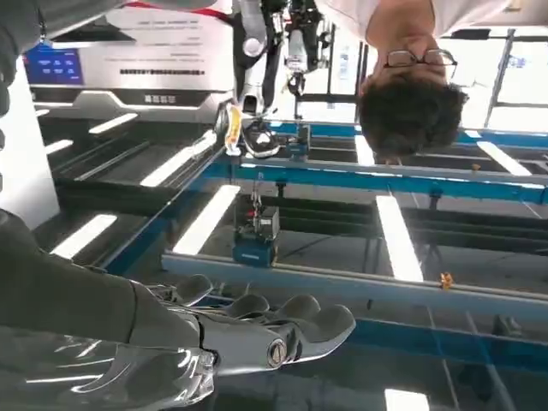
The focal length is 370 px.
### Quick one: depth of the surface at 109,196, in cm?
about 378.1 centimetres

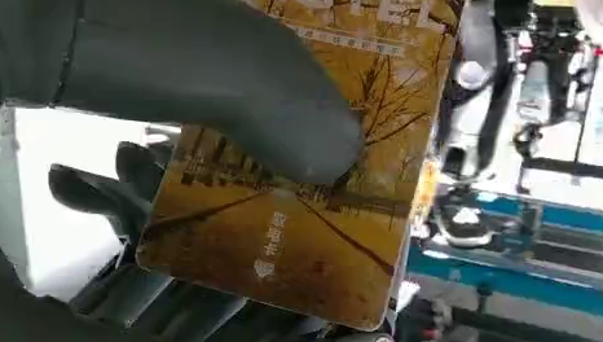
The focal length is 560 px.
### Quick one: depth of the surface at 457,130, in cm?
about 176.7 centimetres

